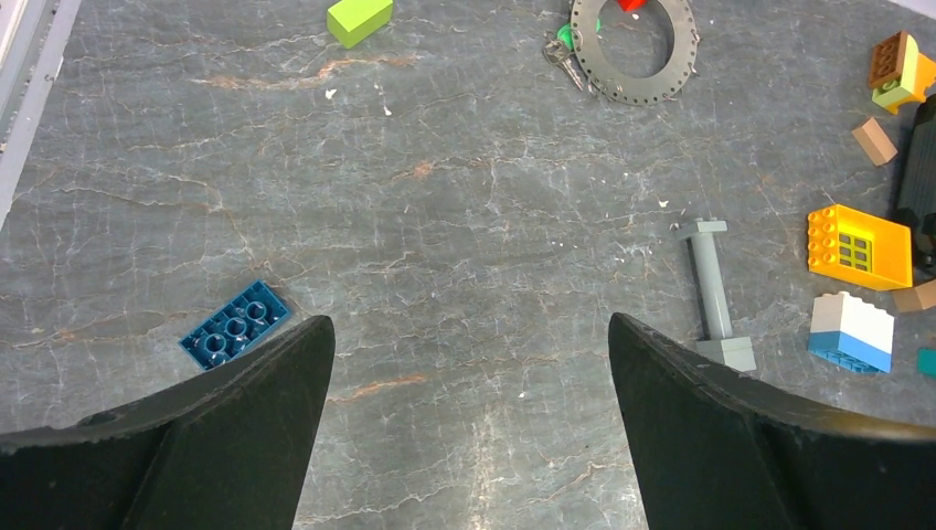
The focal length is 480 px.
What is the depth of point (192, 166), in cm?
34.8
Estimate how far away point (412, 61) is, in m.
0.412
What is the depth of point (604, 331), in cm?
41.1
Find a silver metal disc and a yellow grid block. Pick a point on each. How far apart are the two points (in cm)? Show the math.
Silver metal disc: pixel (635, 91), depth ~ 46.7 cm
Yellow grid block: pixel (843, 225), depth ~ 48.4 cm
Offset in the image plane ~ 25.6 cm
Depth offset = 48.4 - 46.7 = 1.7 cm
Straight-line distance = sqrt(offset in the image plane**2 + depth offset**2) = sqrt(25.6**2 + 1.7**2) = 25.7 cm
